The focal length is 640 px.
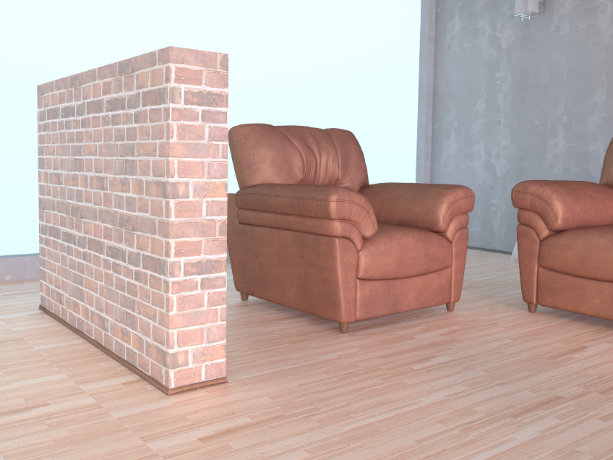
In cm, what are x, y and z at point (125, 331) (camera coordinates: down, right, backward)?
(35, -63, -226)

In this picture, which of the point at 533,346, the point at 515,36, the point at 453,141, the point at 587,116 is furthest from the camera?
the point at 453,141

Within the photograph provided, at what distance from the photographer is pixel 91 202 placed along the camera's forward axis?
2.48 meters

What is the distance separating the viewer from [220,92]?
2001 millimetres

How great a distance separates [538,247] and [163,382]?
1.94 metres

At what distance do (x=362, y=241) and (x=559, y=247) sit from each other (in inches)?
38.6

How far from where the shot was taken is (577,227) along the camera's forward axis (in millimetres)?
3086

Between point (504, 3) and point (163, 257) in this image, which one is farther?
point (504, 3)

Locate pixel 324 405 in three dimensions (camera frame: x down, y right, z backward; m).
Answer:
(0.52, 0.06, -1.93)

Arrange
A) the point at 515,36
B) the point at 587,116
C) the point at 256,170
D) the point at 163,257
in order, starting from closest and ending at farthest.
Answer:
the point at 163,257, the point at 256,170, the point at 587,116, the point at 515,36

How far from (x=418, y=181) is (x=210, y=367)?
4.15 metres

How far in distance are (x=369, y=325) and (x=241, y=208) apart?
854 millimetres

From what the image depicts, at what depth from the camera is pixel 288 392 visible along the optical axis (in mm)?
2034

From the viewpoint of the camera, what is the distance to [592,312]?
114 inches

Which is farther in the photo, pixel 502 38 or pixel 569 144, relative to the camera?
pixel 502 38

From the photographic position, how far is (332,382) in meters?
2.13

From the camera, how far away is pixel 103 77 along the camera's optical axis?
91.4 inches

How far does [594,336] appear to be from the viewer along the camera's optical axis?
9.00 feet

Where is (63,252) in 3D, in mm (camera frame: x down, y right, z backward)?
(94, -1048, -2787)

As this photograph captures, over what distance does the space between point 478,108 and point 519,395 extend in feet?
12.5

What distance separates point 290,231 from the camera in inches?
113

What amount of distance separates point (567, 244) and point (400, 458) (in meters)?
1.75

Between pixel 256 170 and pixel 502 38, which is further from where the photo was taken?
pixel 502 38
